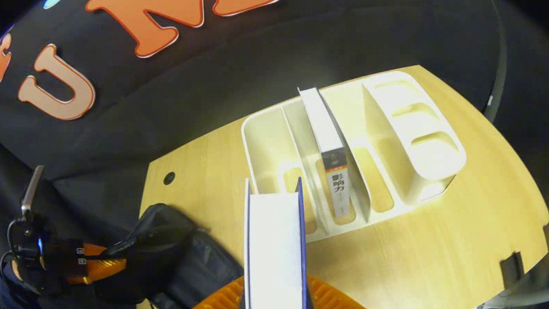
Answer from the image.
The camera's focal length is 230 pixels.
I'd like the distance from the camera to point (248, 281). Measure in centimetres. Answer in JSON.
=> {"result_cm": 10.2}
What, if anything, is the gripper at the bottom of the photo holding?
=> A book with a blue cover.
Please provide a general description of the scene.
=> A light wooden table stands before a dark fabric backdrop that bears large letters. On the table is a pale organiser with several compartments, one of which contains an upright book. Dark material and some equipment are visible at the left.
If you measured straight from the bookshelf at (412, 140) to the book at (273, 278) with a ruler, what would you get in centimetres? Answer in JSON.
=> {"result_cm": 32.3}
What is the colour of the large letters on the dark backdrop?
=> Orange, with pale edges.
Which is nearer in depth, the book at (273, 278) or the bookshelf at (412, 140)? Answer in JSON.
=> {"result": "book"}
